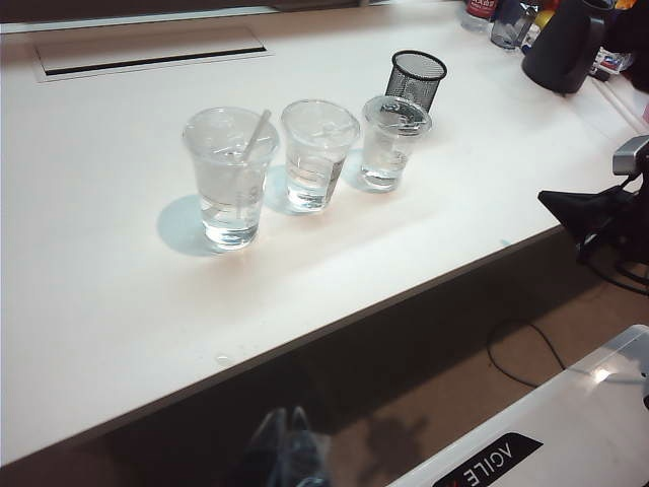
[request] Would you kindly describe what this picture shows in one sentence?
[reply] Three clear plastic cups holding clear liquid stand in a row on a white table, with a black mesh container behind them and robotic equipment near the table's edge.
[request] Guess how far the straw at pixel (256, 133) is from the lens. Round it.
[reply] About 49 cm
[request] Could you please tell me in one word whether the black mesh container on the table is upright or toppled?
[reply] Upright
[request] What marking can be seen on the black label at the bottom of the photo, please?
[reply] The black label has the word "AGILE" in white letters, which appears upside down.
